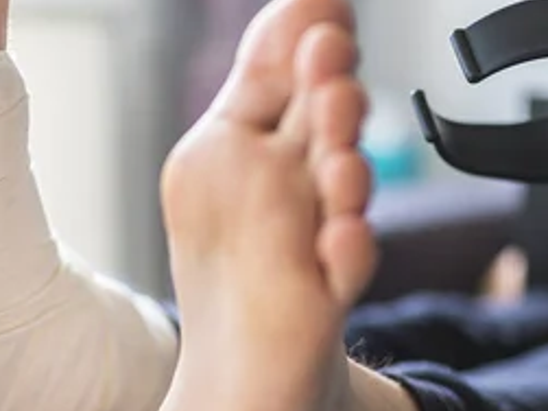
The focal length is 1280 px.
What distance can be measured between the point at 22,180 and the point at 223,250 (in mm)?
172

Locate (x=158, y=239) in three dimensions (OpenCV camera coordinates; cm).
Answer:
(-22, 6, 239)

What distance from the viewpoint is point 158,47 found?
91.7 inches

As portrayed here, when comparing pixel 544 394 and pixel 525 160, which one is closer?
pixel 525 160

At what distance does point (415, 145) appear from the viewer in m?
2.32

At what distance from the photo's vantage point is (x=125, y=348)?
75 centimetres

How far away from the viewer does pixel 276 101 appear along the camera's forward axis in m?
0.57

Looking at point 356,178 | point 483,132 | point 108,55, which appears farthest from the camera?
point 108,55

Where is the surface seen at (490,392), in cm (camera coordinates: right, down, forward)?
(14, 12, 80)

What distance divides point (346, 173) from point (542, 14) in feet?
0.45

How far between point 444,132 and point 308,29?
4.5 inches

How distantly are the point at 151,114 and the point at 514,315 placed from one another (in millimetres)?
1270

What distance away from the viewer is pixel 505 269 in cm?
147

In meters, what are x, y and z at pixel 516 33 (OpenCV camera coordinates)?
(0.11, -0.08, 0.59)

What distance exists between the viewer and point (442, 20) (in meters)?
2.57

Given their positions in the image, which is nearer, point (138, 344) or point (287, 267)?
point (287, 267)

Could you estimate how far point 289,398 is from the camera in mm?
555

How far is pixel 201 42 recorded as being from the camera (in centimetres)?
234

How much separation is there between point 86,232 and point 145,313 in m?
1.53

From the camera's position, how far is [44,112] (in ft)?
7.32

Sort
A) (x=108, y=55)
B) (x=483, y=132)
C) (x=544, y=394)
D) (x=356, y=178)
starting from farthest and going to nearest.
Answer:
(x=108, y=55)
(x=544, y=394)
(x=483, y=132)
(x=356, y=178)

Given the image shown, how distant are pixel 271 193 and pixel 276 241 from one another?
0.02 metres

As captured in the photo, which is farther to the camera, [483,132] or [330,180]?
[483,132]
